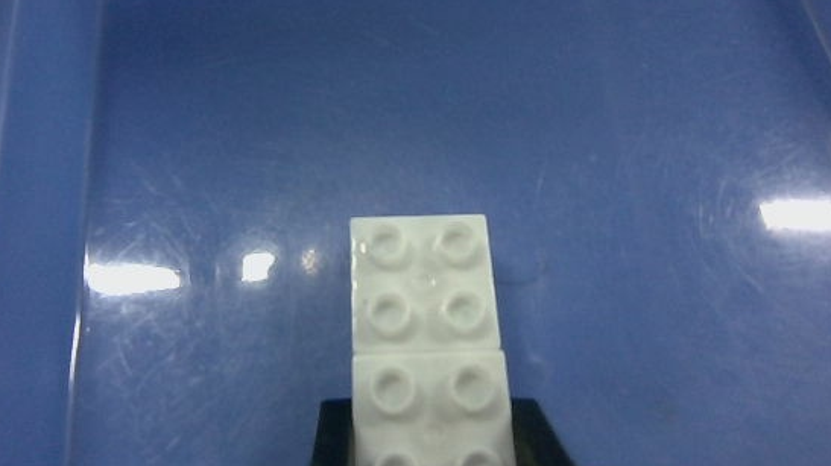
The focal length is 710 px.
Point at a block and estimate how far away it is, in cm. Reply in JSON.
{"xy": [424, 296], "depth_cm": 15.7}
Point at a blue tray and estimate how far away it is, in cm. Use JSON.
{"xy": [242, 38], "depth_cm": 21.2}
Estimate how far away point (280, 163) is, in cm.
19.3
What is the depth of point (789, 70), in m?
0.21
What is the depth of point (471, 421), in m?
0.14
